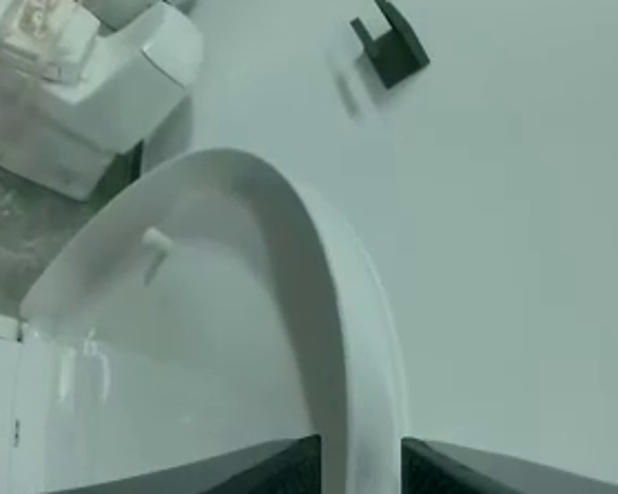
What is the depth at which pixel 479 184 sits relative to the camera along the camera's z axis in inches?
17.26

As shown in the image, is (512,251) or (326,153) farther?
(326,153)

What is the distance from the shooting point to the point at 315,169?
0.652m

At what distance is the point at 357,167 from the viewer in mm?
588

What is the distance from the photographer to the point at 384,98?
1.983 ft

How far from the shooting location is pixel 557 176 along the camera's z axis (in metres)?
0.373

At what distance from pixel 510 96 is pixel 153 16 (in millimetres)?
965

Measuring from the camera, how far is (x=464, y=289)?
40.7cm

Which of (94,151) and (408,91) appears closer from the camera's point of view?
(408,91)

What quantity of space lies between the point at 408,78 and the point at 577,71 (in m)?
0.294

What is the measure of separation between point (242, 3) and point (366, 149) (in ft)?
3.735

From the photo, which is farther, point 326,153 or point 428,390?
point 326,153

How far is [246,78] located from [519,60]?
0.748 meters

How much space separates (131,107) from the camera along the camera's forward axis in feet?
2.847

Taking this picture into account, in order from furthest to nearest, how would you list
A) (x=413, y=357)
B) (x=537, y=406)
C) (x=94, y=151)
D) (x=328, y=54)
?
(x=94, y=151), (x=328, y=54), (x=413, y=357), (x=537, y=406)

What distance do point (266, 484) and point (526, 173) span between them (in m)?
0.477

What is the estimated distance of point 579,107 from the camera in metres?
0.375

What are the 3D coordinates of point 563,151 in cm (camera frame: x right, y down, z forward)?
(34.1, -14.0, 37.4)

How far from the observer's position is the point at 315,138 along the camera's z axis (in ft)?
2.237

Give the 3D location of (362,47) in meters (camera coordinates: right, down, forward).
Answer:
(0.107, -0.449, 0.696)

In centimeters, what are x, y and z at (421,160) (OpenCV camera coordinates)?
(17.7, -14.1, 51.1)

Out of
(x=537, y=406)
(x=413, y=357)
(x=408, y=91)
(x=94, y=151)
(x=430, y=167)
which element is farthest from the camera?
(x=94, y=151)

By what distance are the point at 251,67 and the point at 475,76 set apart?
2.296 ft
